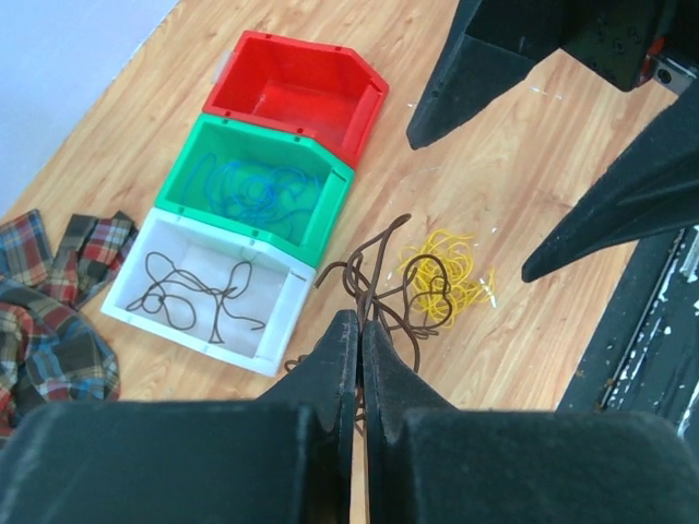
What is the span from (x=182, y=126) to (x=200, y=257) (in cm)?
19.6

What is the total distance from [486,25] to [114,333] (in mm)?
529

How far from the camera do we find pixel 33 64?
57.9 centimetres

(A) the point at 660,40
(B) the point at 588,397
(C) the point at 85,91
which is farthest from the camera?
(C) the point at 85,91

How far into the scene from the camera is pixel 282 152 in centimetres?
52.9

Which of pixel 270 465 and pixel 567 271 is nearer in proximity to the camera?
pixel 270 465

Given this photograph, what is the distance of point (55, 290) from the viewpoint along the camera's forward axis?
56.9 cm

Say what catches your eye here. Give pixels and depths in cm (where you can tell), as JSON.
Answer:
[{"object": "red bin", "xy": [328, 76], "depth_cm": 57.5}, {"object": "blue strand", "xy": [257, 192]}, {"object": "green bin", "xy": [332, 202], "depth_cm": 51.8}, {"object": "white bin", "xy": [273, 289], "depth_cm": 53.3}]

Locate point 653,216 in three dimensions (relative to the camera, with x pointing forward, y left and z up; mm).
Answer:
(153, -101, 15)

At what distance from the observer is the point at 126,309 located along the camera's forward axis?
0.484 metres

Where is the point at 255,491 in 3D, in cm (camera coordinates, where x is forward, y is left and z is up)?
(3.1, 0.6, -1.5)

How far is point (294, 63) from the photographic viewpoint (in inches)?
22.65

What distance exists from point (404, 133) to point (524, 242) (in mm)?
195

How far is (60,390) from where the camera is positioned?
50.4cm

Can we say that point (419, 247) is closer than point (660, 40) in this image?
No

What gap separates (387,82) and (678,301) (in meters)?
0.394

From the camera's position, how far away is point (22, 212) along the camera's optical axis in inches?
24.78

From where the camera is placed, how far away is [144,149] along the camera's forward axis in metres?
0.629
